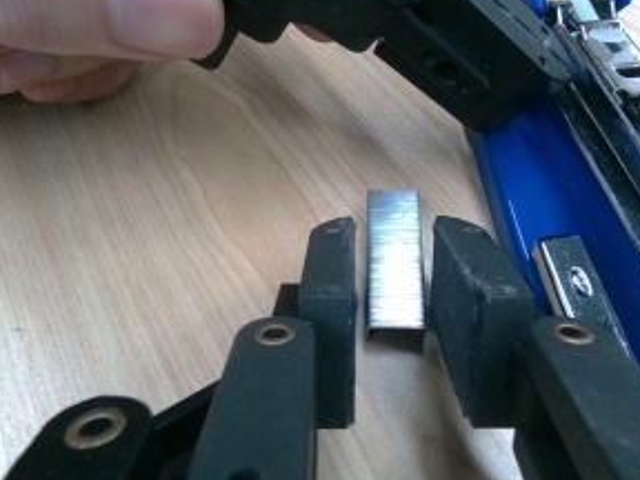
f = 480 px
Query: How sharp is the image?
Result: Slightly soft and grainy
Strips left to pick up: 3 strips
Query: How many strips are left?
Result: There are 3 strips left to pick up.
Query: How far away from the viewer does the staple strip @ 394,261 sit? Round it. Tell me briefly.
Result: I'd say 10 centimetres.
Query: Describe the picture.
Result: Two black gripper jaws sit on either side of a shiny strip of staples on a wood-grain surface, with a hand holding a black part and a blue object at the right.
Query: What's the camera's distance to the spot at pixel 1,323? Round it. Tell me briefly.
Result: 12 centimetres, roughly.
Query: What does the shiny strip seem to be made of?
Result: It seems to be made of metal.
Query: What's the as-the-crow-flies distance from the staple strip @ 394,261 to the spot at pixel 614,81? Round it. Tell me briefly.
Result: Roughly 6 centimetres.
